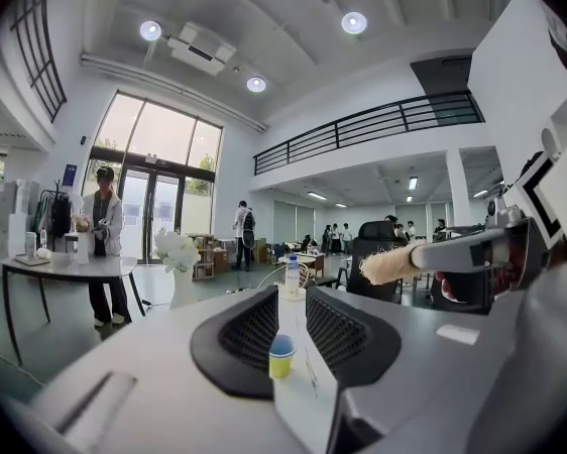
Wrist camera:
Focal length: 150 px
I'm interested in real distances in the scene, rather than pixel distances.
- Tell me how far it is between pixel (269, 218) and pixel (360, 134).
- Measured in 3D, the distance from pixel (269, 218) to pixel (360, 134) is 4.08 meters.
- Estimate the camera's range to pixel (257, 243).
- The camera is separated from pixel (257, 243) by 4.95 meters.
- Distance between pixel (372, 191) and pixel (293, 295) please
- From pixel (372, 191) to pixel (293, 295) it is 5.39 meters.
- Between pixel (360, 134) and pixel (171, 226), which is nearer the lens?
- Between pixel (171, 226) and pixel (360, 134), the one more in the foreground is pixel (360, 134).
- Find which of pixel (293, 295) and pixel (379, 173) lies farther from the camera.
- Out of pixel (293, 295) and pixel (379, 173), the one further from the camera is pixel (379, 173).
